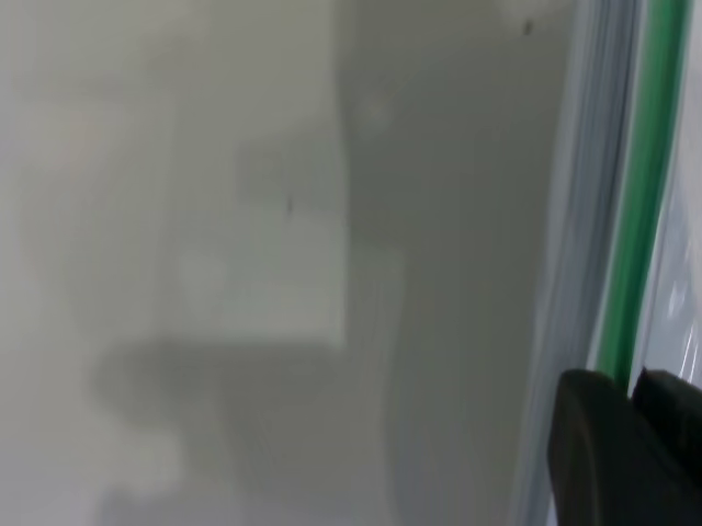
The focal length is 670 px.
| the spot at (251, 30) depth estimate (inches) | 11.5 |
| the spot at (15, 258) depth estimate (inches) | 10.4 |
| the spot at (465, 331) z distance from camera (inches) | 11.6 |
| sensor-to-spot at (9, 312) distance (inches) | 10.3 |
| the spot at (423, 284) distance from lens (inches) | 11.6 |
